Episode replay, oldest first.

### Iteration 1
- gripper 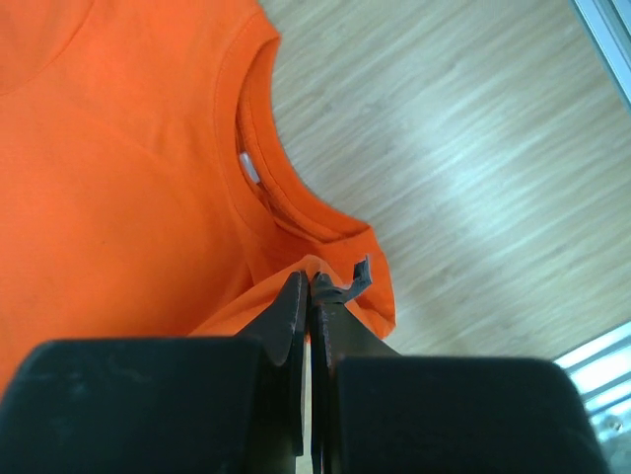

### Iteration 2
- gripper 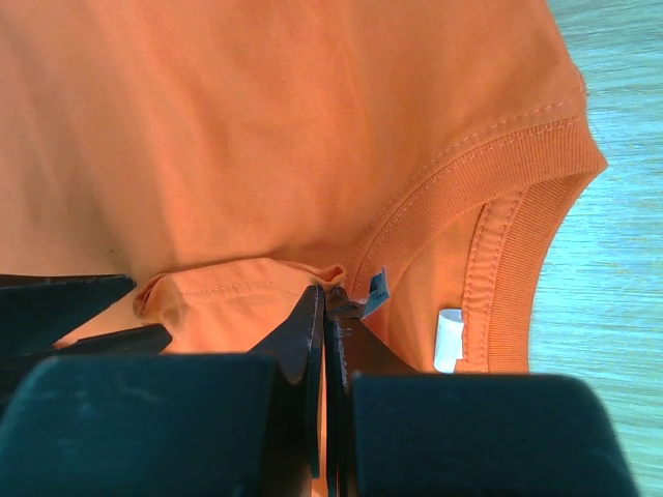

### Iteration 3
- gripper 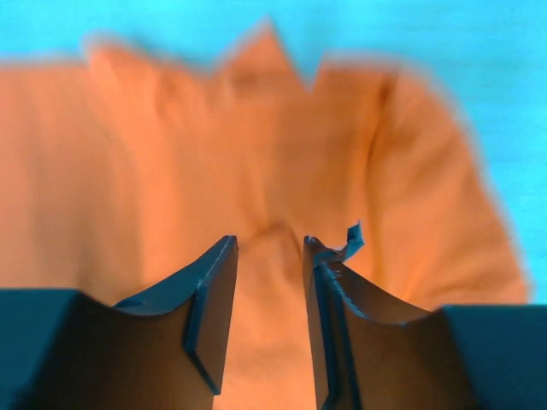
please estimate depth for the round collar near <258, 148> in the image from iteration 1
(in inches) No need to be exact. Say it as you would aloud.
Twelve inches


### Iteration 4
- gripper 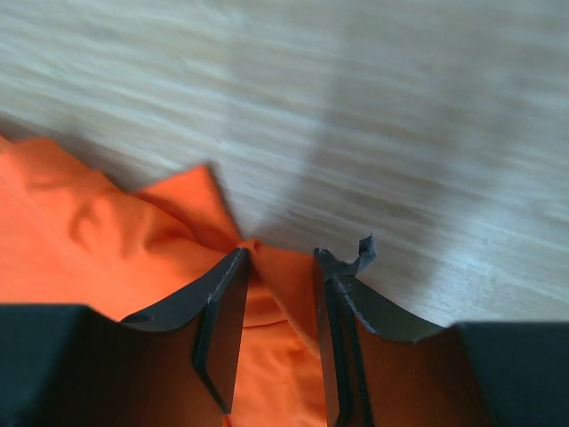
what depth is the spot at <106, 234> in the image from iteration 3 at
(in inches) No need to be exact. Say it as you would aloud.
Ten inches


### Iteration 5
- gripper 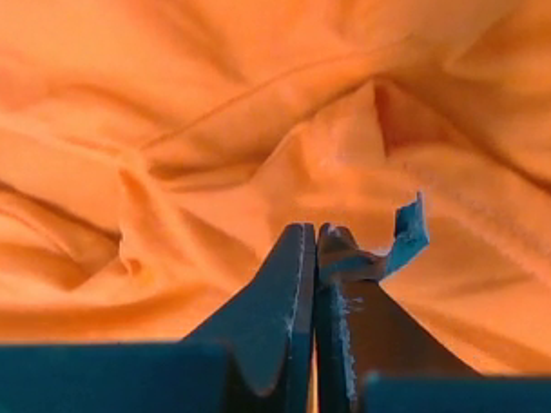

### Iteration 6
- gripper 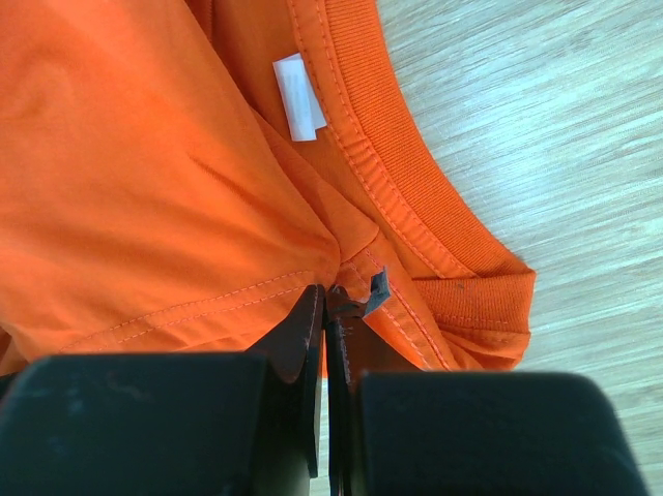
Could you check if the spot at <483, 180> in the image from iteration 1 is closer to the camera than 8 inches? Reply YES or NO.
NO

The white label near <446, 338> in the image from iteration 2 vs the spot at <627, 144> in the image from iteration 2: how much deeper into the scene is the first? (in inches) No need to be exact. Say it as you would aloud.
Two inches

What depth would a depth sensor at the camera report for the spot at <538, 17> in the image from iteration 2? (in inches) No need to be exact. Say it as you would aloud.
Five inches

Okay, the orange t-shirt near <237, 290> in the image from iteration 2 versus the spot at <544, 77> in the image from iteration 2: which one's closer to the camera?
The spot at <544, 77> in the image from iteration 2

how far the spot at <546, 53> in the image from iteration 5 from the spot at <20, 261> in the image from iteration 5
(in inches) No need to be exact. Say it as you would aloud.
Seven inches

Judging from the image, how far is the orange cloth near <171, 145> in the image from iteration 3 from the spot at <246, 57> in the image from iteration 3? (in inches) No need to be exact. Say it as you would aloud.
Three inches

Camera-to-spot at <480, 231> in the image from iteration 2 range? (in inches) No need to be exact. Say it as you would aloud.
Six inches

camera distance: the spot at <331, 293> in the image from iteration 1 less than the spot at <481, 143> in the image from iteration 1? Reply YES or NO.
YES

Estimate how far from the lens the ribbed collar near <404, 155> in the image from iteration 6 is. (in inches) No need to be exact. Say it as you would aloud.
Six inches

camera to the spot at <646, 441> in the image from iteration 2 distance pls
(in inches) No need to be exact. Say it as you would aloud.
Seven inches

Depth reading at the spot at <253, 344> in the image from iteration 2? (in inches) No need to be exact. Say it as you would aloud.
Eight inches

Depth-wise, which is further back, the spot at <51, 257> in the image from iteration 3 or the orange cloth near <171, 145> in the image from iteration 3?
The spot at <51, 257> in the image from iteration 3

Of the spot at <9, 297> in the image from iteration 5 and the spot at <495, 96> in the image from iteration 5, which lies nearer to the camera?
The spot at <495, 96> in the image from iteration 5

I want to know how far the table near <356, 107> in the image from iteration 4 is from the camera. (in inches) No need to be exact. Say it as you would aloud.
Five inches

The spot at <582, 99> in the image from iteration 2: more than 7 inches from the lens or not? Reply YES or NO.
NO

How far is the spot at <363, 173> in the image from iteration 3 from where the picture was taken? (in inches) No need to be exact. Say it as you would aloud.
Seven inches

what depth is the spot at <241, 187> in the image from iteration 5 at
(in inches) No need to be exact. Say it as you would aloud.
Eight inches

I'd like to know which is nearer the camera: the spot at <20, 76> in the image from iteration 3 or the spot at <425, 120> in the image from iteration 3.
The spot at <425, 120> in the image from iteration 3

